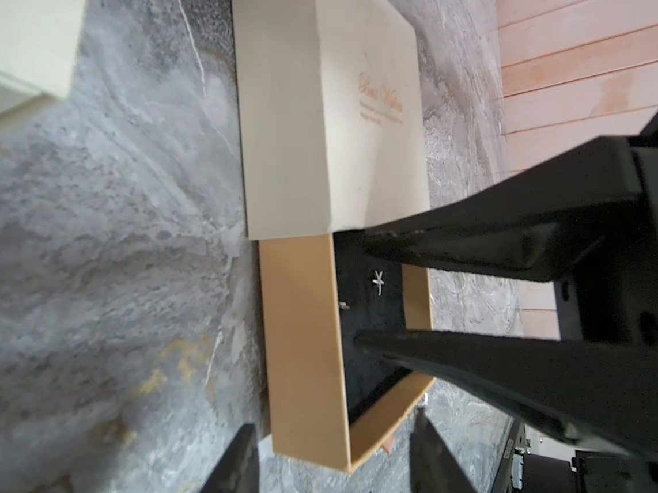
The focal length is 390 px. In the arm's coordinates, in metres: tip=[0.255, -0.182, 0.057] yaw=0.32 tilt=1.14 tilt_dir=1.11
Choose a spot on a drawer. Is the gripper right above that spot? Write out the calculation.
Drawer: pixel (307, 340)
Spot straight below the gripper: (217, 410)
Error right in the picture ≈ 0.017 m
Error up in the picture ≈ 0.019 m
Picture right, in the arm's axes = (cos(yaw), sin(yaw)) = (cos(0.32), sin(0.32)) = (0.949, 0.315)
Picture up, in the arm's axes = (-sin(yaw), cos(yaw)) = (-0.315, 0.949)
Move = error right × picture right + error up × picture up = 0.017 × (0.949, 0.315) + 0.019 × (-0.315, 0.949) = (0.010, 0.023) m
Target = tip + move = (0.255, -0.182) + (0.010, 0.023) = (0.265, -0.159) m
Distance to move = √(0.010² + 0.023²) = 0.025 m
Lined up (within 0.02 m)? 0.025 ≥ 0.02, so no
